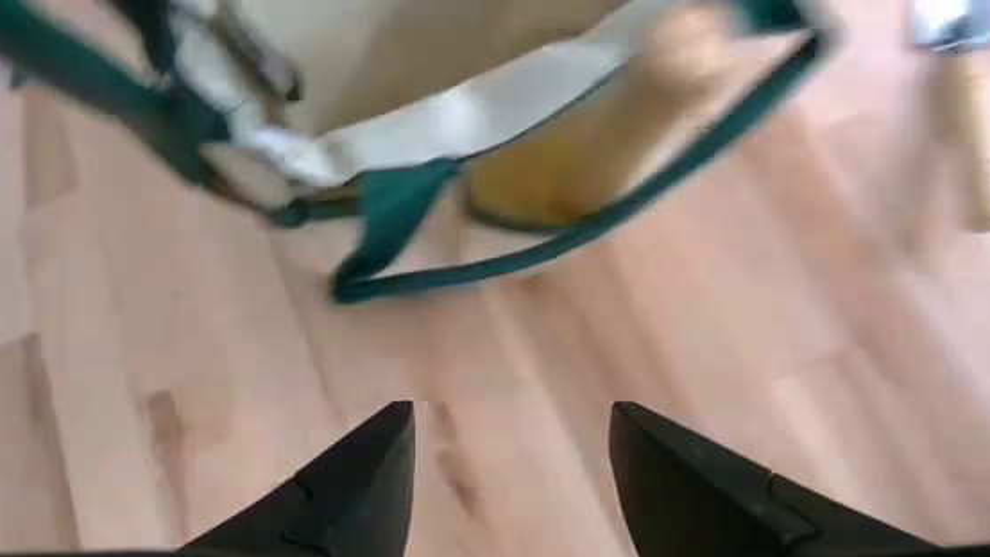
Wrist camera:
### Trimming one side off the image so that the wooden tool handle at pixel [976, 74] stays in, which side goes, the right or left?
left

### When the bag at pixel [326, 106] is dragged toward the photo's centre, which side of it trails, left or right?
left

